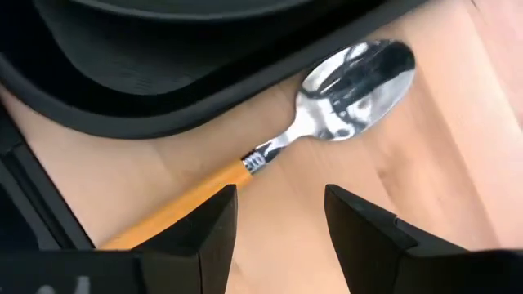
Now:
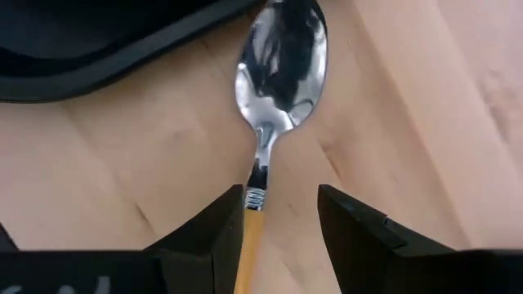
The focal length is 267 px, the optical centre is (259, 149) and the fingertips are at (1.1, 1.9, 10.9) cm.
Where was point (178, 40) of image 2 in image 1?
[262, 87]
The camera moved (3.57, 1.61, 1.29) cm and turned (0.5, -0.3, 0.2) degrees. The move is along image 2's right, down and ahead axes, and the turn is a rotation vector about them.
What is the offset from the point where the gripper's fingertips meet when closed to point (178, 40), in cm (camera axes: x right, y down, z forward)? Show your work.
Same point in image 1: (262, 87)
Lens distortion: small
With the camera's turn undone = (262, 87) rotated by (-0.5, 0.3, -0.2) degrees = (263, 89)
Parallax in x = 263 - 178 = 85 px
Pixels from centre = 263 - 259 = 4 px
Depth = (focal length · move right - pixels from centre · move ahead) / parallax = (267 · 3.57 - 4 · 1.29) / 85 = (953.19 - 5.16) / 85 = 948.03 / 85 = 11.2 cm
Right of the camera = (x - centre x) · depth / focal length = (178 - 259) · 11.2 / 267 = -3.4 cm
Down from the camera = (y - centre y) · depth / focal length = (40 - 149) · 11.2 / 267 = -4.6 cm
From the fingertips = (right, down, depth) - fingertips = (-3.4, -4.6, 11.2) - (1.1, 1.9, 10.9) = (-4.5, -6.5, 0.3) cm
Would closing now pinch that exact spot? no
